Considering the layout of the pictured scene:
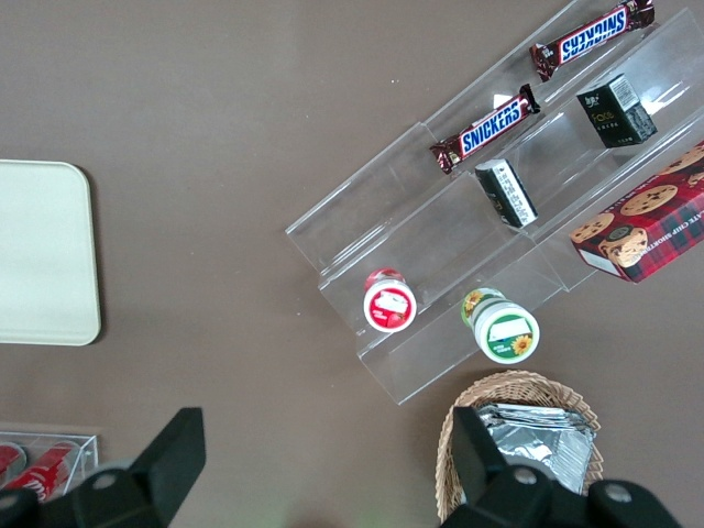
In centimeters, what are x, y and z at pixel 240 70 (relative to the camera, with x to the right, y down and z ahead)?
(-15.0, -24.1, 55.6)

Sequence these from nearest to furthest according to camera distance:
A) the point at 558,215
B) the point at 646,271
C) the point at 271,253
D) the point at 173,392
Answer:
the point at 646,271 < the point at 558,215 < the point at 271,253 < the point at 173,392

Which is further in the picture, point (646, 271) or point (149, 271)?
point (149, 271)

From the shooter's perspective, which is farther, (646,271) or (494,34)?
(494,34)

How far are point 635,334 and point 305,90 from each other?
1.888ft

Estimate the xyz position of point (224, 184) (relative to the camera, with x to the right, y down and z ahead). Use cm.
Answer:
(-18.0, -10.3, 58.6)

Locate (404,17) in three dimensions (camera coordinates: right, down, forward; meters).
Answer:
(0.056, -0.303, 0.545)

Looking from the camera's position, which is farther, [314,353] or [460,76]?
[314,353]

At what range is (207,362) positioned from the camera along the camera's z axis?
639 mm

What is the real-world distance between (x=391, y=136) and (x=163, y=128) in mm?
298

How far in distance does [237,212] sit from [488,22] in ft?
1.327

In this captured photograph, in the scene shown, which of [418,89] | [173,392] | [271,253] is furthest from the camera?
[173,392]

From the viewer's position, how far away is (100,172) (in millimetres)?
583

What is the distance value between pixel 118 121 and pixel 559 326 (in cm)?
66.3

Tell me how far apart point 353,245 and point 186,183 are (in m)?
0.239

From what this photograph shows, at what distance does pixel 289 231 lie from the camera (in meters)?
0.589

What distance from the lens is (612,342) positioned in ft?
2.091

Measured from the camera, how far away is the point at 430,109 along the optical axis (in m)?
0.567

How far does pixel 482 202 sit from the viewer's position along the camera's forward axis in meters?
0.592

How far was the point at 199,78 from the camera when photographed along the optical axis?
559 millimetres

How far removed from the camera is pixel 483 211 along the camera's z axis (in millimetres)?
595

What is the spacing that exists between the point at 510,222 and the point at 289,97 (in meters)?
0.318

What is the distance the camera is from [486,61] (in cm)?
55.6
